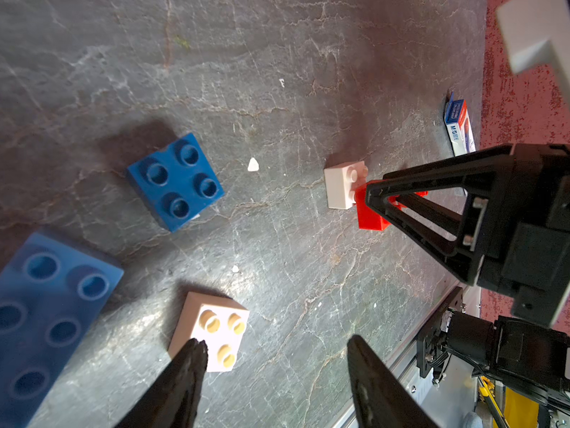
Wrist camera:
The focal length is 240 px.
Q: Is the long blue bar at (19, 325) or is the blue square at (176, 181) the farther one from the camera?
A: blue square
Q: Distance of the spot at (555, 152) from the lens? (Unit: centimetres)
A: 12.9
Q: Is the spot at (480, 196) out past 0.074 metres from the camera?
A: Yes
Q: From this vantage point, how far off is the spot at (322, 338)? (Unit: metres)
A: 0.218
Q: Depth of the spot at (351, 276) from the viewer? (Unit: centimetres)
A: 24.4
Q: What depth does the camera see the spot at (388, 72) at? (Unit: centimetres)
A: 26.3
